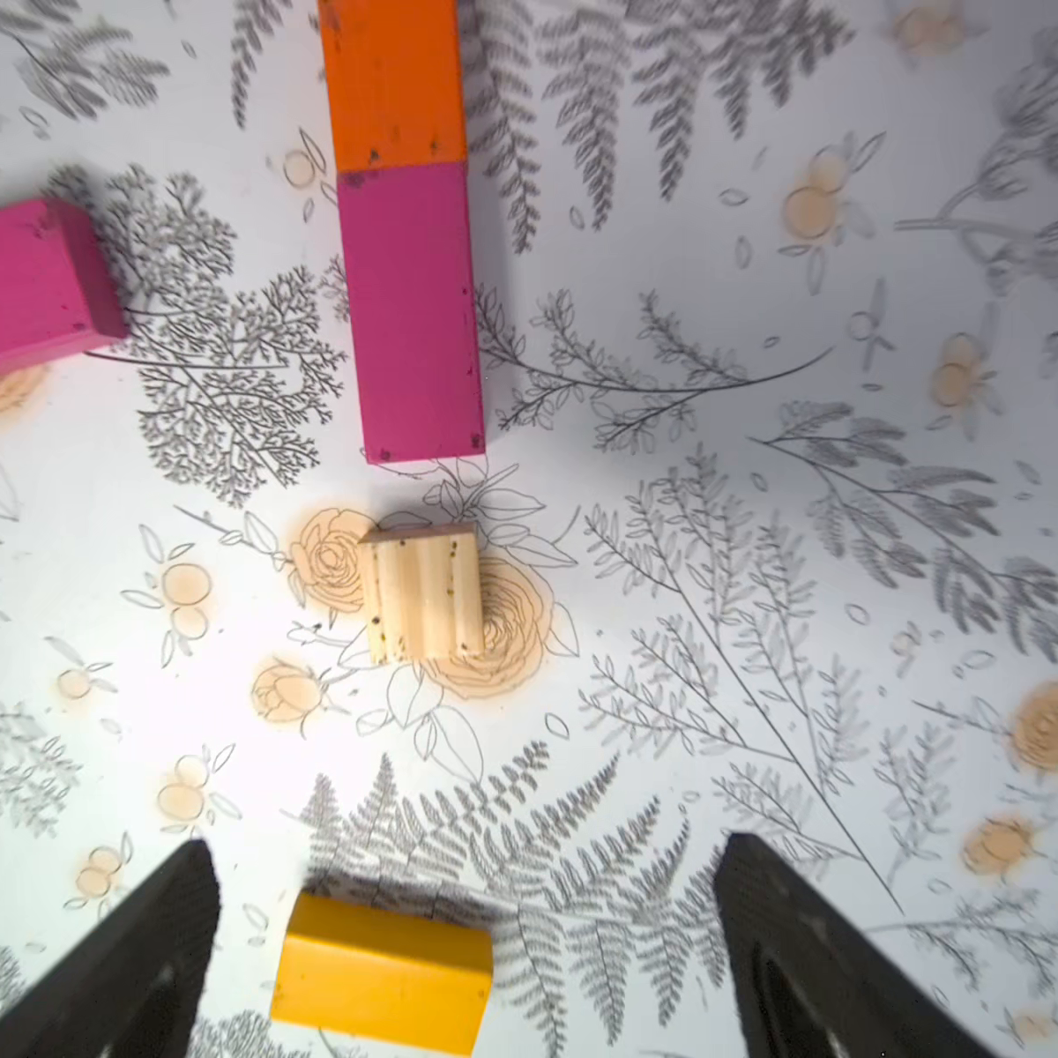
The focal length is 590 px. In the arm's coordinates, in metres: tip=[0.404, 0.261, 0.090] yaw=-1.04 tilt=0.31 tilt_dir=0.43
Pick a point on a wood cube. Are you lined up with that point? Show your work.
Wood cube: pixel (423, 614)
Where the gripper would land: (458, 684)
Error right in the picture: about -0.009 m
Error up in the picture: about 0.023 m
Picture right, in the arm's axes = (cos(yaw), sin(yaw)) = (cos(-1.04), sin(-1.04)) = (0.506, -0.862)
Picture up, in the arm's axes = (-sin(yaw), cos(yaw)) = (0.862, 0.506)
Move = error right * picture right + error up * picture up = -0.009 * (0.506, -0.862) + 0.023 * (0.862, 0.506) = (0.015, 0.019) m
Target = tip + move = (0.404, 0.261) + (0.015, 0.019) = (0.419, 0.280) m
Distance to move = sqrt(0.015^2 + 0.019^2) = 0.024 m
Lined up (within 0.02 m)? 0.024 >= 0.02, so no
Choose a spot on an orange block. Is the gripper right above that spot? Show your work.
Orange block: pixel (394, 41)
Where the gripper would land: (458, 684)
Error right in the picture: about -0.015 m
Error up in the picture: about 0.141 m
Picture right, in the arm's axes = (cos(yaw), sin(yaw)) = (cos(-1.04), sin(-1.04)) = (0.506, -0.862)
Picture up, in the arm's axes = (-sin(yaw), cos(yaw)) = (0.862, 0.506)
Move = error right * picture right + error up * picture up = -0.015 * (0.506, -0.862) + 0.141 * (0.862, 0.506) = (0.114, 0.084) m
Target = tip + move = (0.404, 0.261) + (0.114, 0.084) = (0.518, 0.345) m
Distance to move = sqrt(0.114^2 + 0.084^2) = 0.142 m
Lined up (within 0.02 m)? 0.142 >= 0.02, so no
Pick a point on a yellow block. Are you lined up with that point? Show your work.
Yellow block: pixel (382, 975)
Where the gripper would land: (458, 684)
Error right in the picture: about -0.022 m
Error up in the picture: about -0.074 m
Picture right, in the arm's axes = (cos(yaw), sin(yaw)) = (cos(-1.04), sin(-1.04)) = (0.506, -0.862)
Picture up, in the arm's axes = (-sin(yaw), cos(yaw)) = (0.862, 0.506)
Move = error right * picture right + error up * picture up = -0.022 * (0.506, -0.862) + (-0.074) * (0.862, 0.506) = (-0.075, -0.018) m
Target = tip + move = (0.404, 0.261) + (-0.075, -0.018) = (0.329, 0.243) m
Distance to move = sqrt((-0.075)^2 + (-0.018)^2) = 0.077 m
Lined up (within 0.02 m)? 0.077 >= 0.02, so no
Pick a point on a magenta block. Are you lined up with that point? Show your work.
Magenta block: pixel (399, 207)
Where the gripper would land: (458, 684)
Error right in the picture: about -0.014 m
Error up in the picture: about 0.111 m
Picture right, in the arm's axes = (cos(yaw), sin(yaw)) = (cos(-1.04), sin(-1.04)) = (0.506, -0.862)
Picture up, in the arm's axes = (-sin(yaw), cos(yaw)) = (0.862, 0.506)
Move = error right * picture right + error up * picture up = -0.014 * (0.506, -0.862) + 0.111 * (0.862, 0.506) = (0.089, 0.068) m
Target = tip + move = (0.404, 0.261) + (0.089, 0.068) = (0.493, 0.329) m
Distance to move = sqrt(0.089^2 + 0.068^2) = 0.112 m
Lined up (within 0.02 m)? 0.112 >= 0.02, so no
